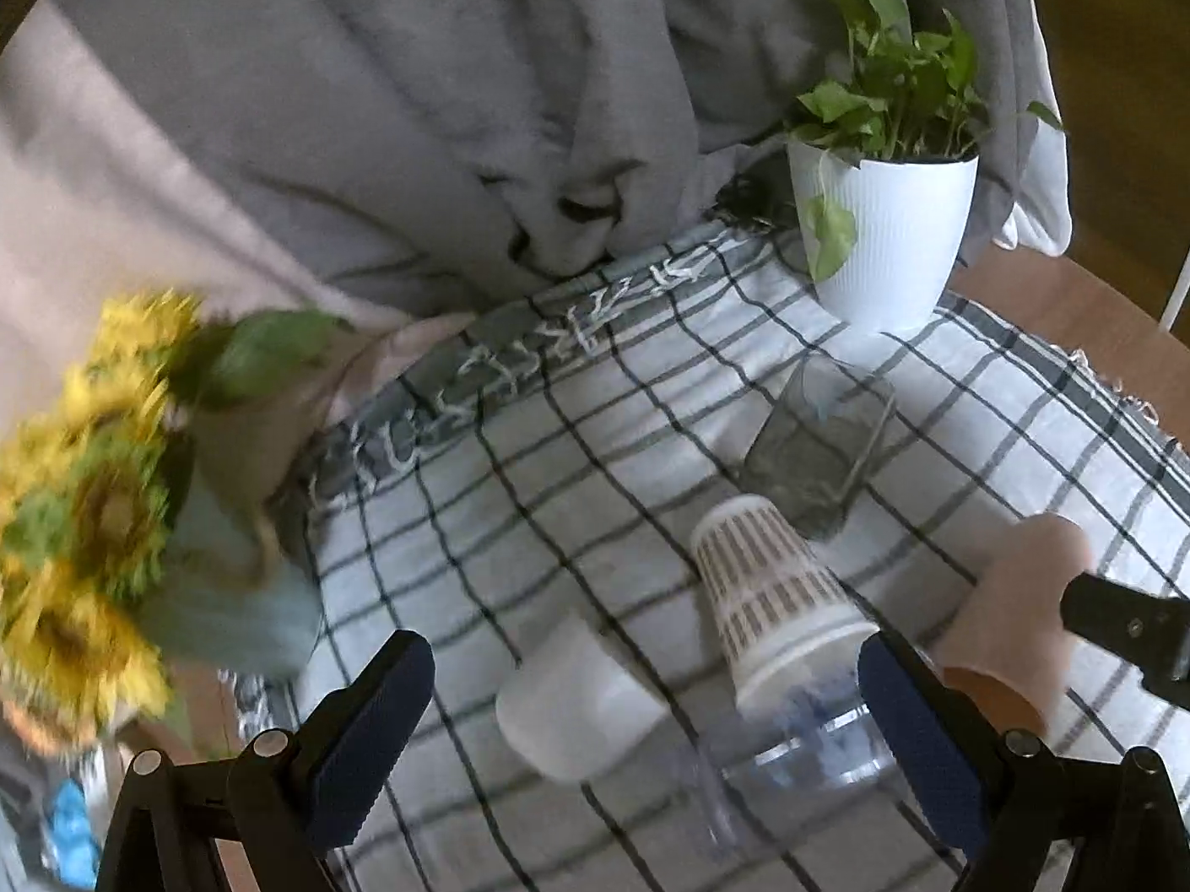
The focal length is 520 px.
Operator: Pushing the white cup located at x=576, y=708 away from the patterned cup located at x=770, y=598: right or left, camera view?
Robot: left
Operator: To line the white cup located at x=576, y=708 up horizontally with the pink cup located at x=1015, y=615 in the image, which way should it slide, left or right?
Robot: right
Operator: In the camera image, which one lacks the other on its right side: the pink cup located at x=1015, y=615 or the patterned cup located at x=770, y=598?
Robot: the pink cup
